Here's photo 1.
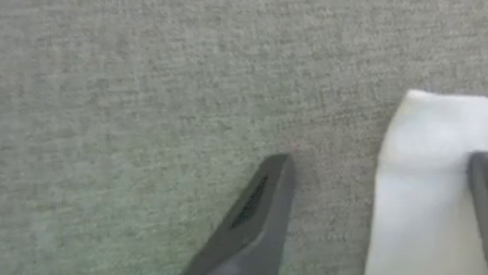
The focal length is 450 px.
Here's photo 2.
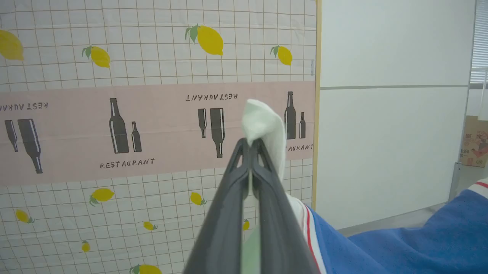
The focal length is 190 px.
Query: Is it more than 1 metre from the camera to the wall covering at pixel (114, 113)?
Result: Nope.
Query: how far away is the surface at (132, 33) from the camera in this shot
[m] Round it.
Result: Approximately 0.55 metres.
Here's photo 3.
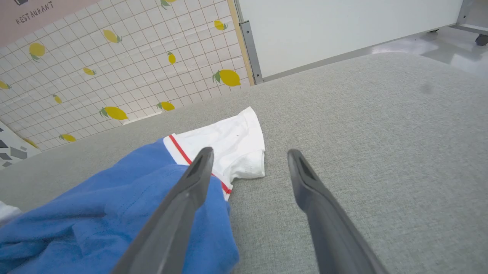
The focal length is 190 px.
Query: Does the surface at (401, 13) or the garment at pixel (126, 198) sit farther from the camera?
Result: The surface at (401, 13).
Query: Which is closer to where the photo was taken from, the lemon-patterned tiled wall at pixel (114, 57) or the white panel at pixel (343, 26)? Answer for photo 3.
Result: The lemon-patterned tiled wall.
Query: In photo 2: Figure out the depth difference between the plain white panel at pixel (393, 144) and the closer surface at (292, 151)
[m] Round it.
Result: Approximately 0.32 metres.
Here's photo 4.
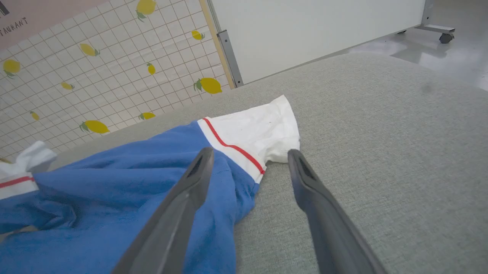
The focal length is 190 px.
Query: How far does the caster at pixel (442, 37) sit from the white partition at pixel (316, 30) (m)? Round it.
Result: Approximately 0.69 metres.
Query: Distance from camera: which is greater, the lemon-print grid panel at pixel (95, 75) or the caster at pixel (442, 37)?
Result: The caster.
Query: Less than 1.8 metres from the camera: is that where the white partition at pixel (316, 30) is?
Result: Yep.
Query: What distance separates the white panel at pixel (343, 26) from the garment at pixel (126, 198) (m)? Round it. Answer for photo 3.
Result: Approximately 1.14 metres.
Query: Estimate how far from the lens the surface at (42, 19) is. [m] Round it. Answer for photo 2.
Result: Approximately 0.49 metres.
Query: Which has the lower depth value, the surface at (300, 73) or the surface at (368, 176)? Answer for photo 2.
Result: The surface at (300, 73).
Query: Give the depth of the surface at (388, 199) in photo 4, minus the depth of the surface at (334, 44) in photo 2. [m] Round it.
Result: -0.72 metres.
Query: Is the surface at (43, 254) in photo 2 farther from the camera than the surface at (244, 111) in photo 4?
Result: Yep.
